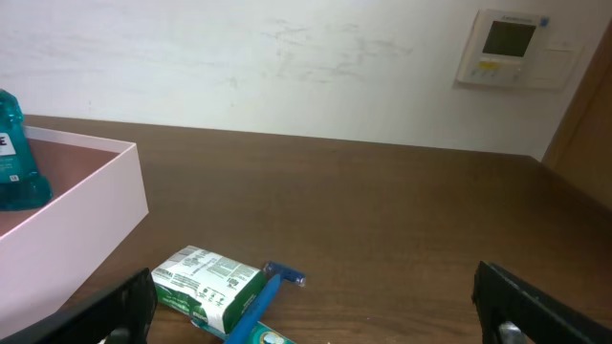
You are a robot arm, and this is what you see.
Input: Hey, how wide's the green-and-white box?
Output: ~53 millimeters
